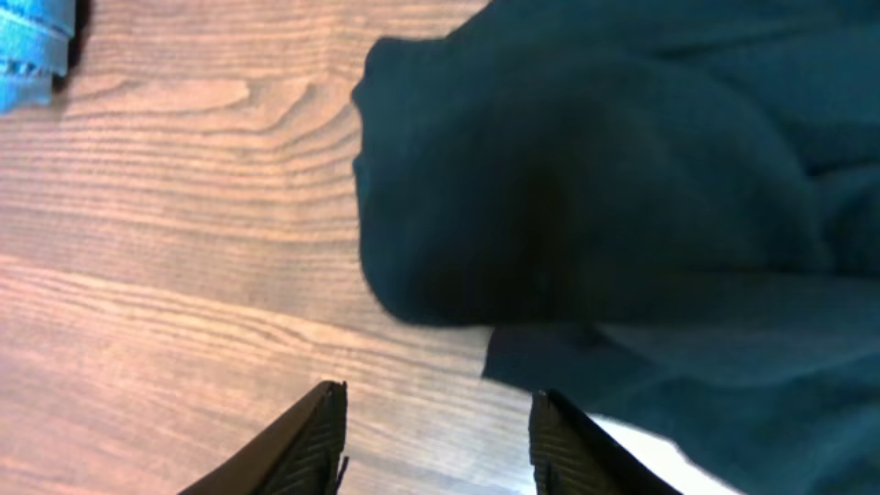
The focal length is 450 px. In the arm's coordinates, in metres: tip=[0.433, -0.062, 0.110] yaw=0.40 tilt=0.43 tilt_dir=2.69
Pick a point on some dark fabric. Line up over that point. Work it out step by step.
Dark fabric: pixel (619, 160)
Going straight down, the gripper lands at: (510, 293)
Error right in the image ≈ 0.041 m
Error up in the image ≈ 0.059 m
Image right, in the arm's axes = (cos(yaw), sin(yaw)) = (cos(0.40), sin(0.40)) = (0.921, 0.389)
Image up, in the arm's axes = (-sin(yaw), cos(yaw)) = (-0.389, 0.921)
Move = error right × image right + error up × image up = 0.041 × (0.921, 0.389) + 0.059 × (-0.389, 0.921) = (0.015, 0.070) m
Target = tip + move = (0.433, -0.062) + (0.015, 0.070) = (0.448, 0.008) m
Distance to move = √(0.015² + 0.070²) = 0.072 m
Lined up before the move (within 0.02 m)? 0.072 ≥ 0.02, so no
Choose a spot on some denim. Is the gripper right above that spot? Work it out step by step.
Denim: pixel (29, 55)
Going straight down, the gripper lands at: (510, 293)
Error right in the image ≈ -0.251 m
Error up in the image ≈ 0.112 m
Image right, in the arm's axes = (cos(yaw), sin(yaw)) = (cos(0.40), sin(0.40)) = (0.921, 0.389)
Image up, in the arm's axes = (-sin(yaw), cos(yaw)) = (-0.389, 0.921)
Move = error right × image right + error up × image up = -0.251 × (0.921, 0.389) + 0.112 × (-0.389, 0.921) = (-0.275, 0.006) m
Target = tip + move = (0.433, -0.062) + (-0.275, 0.006) = (0.158, -0.056) m
Distance to move = √((-0.275)² + 0.006²) = 0.275 m
Lined up (within 0.02 m)? 0.275 ≥ 0.02, so no
